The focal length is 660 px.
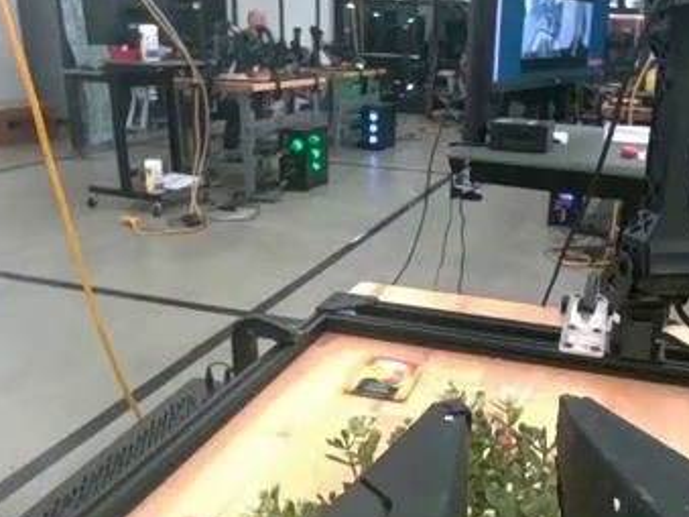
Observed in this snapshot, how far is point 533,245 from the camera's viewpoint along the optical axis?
12.737 ft

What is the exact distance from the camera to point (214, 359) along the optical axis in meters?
2.733

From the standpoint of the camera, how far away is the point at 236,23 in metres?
5.439

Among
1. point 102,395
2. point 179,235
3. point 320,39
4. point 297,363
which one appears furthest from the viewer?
point 320,39

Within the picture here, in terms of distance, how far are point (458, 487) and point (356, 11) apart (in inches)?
245.64

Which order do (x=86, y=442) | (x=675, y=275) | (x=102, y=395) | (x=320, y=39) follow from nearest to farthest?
1. (x=675, y=275)
2. (x=86, y=442)
3. (x=102, y=395)
4. (x=320, y=39)

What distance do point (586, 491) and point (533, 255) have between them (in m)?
3.786

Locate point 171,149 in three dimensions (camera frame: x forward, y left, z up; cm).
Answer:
(500.9, 121.0, 77.1)

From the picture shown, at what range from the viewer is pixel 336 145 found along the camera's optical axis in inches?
246.83

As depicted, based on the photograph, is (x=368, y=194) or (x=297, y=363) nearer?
(x=297, y=363)

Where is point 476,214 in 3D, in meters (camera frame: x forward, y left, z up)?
(4.546, -0.930, 0.304)

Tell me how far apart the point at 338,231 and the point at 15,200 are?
2.374 metres

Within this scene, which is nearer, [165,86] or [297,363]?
[297,363]

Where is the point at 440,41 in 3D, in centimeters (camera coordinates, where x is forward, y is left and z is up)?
(597.4, -87.6, 194.4)

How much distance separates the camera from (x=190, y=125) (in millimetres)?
5014

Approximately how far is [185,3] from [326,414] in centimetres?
478.1

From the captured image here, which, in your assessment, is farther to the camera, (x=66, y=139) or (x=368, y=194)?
(x=66, y=139)

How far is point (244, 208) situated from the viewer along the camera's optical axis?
191.11 inches

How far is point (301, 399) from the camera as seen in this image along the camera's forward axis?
660 millimetres

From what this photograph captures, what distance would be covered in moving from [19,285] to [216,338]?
1.211m

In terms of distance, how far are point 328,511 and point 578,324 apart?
751 millimetres

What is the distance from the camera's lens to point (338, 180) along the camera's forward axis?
5635 mm

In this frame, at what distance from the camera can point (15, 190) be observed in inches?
208.07
